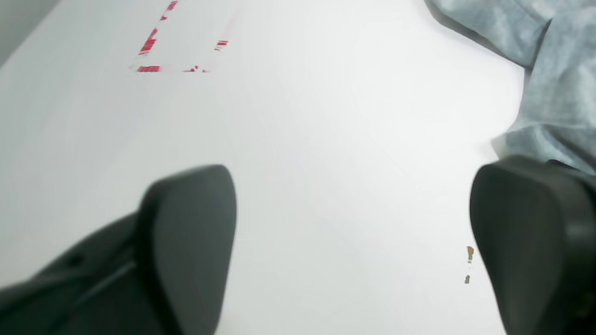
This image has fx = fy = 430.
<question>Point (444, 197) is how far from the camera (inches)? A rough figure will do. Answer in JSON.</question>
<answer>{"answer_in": 10}</answer>
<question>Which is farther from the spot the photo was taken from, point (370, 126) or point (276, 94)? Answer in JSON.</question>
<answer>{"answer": "point (276, 94)"}</answer>
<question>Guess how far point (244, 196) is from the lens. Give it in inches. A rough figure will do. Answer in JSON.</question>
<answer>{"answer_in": 12}</answer>
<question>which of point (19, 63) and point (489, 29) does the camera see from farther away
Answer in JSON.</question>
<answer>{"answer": "point (19, 63)"}</answer>
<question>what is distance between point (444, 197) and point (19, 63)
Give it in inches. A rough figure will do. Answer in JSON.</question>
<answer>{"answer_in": 18}</answer>
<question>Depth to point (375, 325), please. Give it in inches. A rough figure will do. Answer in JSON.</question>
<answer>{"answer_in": 8}</answer>
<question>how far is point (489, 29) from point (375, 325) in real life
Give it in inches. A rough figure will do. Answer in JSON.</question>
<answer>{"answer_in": 10}</answer>
